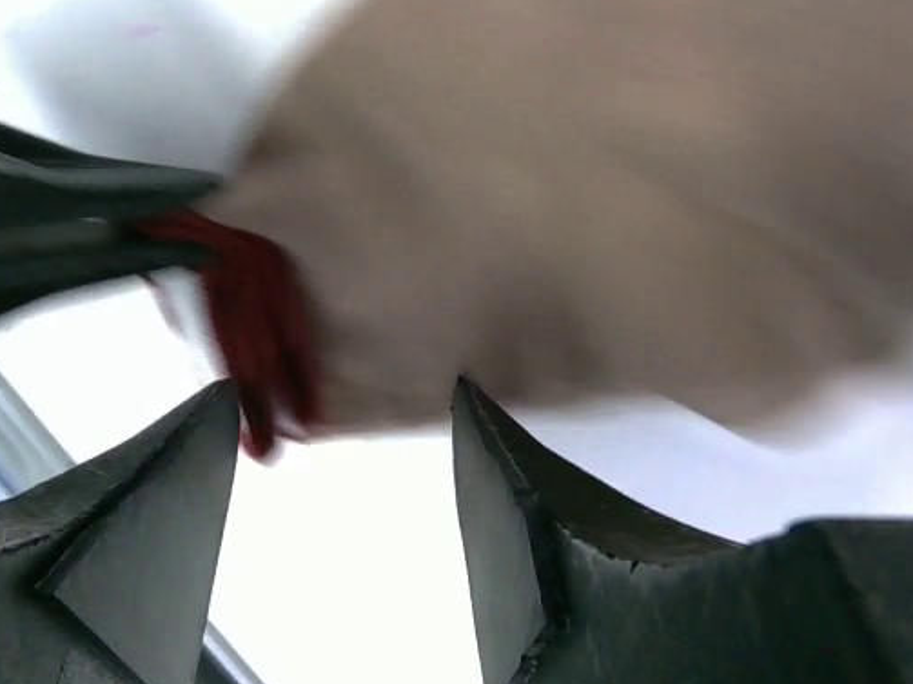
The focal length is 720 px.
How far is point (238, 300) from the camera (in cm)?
16.0
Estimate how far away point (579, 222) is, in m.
0.122
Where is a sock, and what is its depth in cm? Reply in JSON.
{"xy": [590, 151], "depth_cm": 11.4}
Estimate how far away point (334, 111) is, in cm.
13.6
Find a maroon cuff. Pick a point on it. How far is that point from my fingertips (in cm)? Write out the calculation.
Where the fingertips would meet: pixel (343, 399), depth ≈ 14.9 cm
Maroon cuff: pixel (255, 323), depth ≈ 16.3 cm
Forward = object depth − fingertip depth = 16.3 − 14.9 = 1.4 cm
Right of the fingertips ≈ -2.1 cm
Down from the fingertips ≈ -1.5 cm
Straight-line distance = √(forward² + right² + down²) = √(1.4² + (-2.1)² + (-1.5)²) = 2.9 cm
